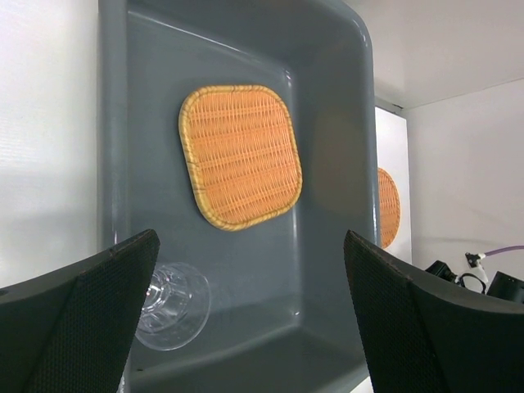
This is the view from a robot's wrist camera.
In this image, the plate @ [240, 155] sits on the gripper's left.
Aligning the TCP with the cup requires a shift to the left.
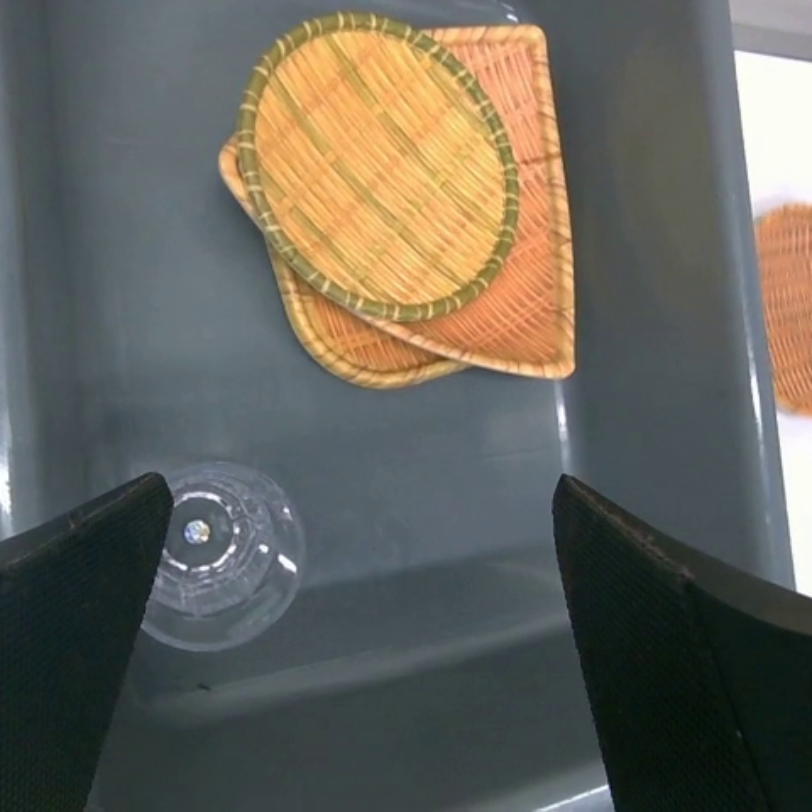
In this image, the fan-shaped plate @ [351, 347] sits on the gripper's left.
Aligning the TCP with the squarish plate @ [528, 203] requires a shift to the right.
